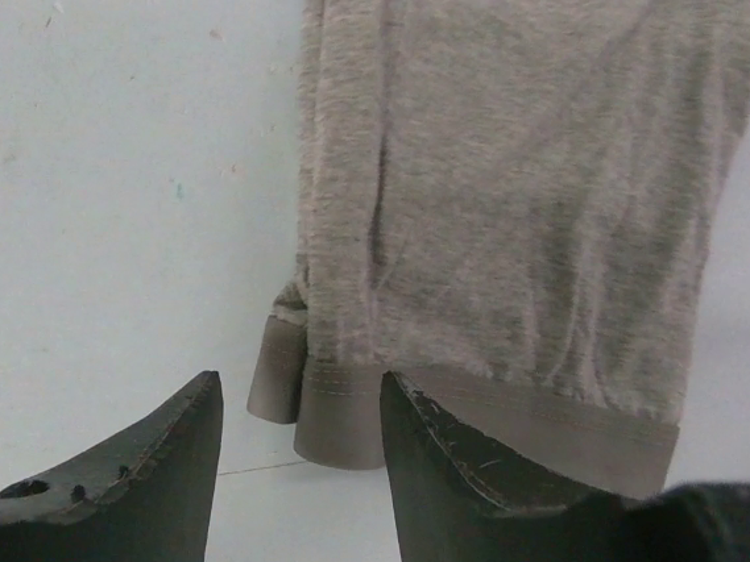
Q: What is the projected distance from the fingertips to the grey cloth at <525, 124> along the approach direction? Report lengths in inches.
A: Approximately 3.7 inches
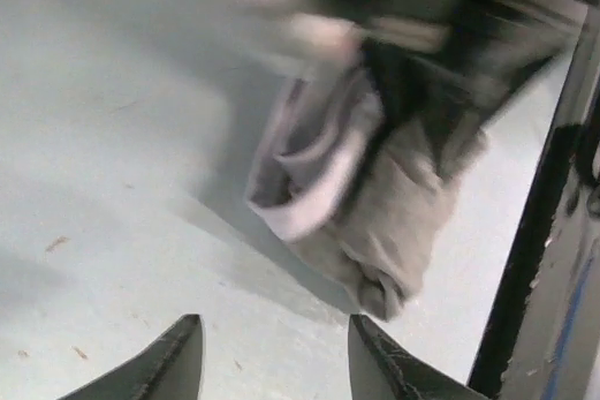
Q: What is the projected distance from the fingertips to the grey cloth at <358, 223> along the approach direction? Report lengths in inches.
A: Approximately 2.4 inches
